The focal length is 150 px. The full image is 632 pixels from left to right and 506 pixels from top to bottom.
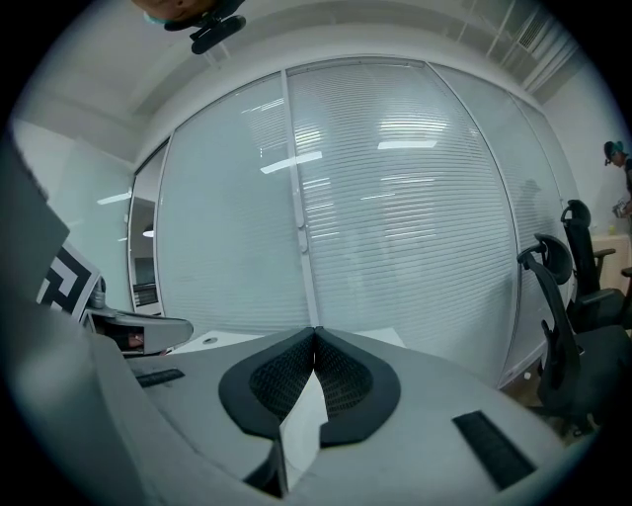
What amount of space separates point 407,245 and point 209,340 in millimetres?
873

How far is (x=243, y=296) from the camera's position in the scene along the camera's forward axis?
61.5 centimetres

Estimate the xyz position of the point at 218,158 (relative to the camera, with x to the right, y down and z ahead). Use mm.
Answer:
(-550, -522, 658)

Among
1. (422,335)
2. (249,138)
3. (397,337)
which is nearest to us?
(397,337)

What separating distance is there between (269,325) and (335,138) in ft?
2.865

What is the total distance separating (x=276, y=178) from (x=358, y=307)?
642 mm

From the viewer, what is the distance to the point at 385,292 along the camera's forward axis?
532 millimetres

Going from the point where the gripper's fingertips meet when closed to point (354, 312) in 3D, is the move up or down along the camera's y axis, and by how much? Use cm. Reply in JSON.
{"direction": "down", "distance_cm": 18.4}

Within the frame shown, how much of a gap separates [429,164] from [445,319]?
26.37 inches

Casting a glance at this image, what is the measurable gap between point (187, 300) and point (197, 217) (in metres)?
0.480

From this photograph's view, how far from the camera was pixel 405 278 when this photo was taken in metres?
0.520

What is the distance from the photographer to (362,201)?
54.8cm

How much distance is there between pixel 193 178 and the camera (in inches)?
27.03

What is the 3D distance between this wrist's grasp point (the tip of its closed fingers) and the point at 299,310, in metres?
0.509

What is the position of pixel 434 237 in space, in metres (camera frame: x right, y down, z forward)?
(0.462, -0.058, 0.502)

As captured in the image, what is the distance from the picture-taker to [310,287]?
0.545m

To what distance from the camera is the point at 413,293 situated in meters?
0.514

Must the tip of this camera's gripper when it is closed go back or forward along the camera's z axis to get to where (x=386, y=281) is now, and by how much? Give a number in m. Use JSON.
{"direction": "forward", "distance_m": 0.426}

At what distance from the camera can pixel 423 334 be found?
49.9 centimetres

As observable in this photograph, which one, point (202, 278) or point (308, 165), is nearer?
point (308, 165)

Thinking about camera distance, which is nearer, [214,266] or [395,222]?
[395,222]

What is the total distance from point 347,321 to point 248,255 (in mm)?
497

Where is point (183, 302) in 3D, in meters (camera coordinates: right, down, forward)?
(-0.800, 0.301, 0.682)

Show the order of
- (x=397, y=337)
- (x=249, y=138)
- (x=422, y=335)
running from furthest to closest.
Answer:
(x=249, y=138)
(x=422, y=335)
(x=397, y=337)

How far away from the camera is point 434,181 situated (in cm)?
49.8

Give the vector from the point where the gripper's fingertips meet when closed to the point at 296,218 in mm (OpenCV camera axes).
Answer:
(-73, -181, 451)
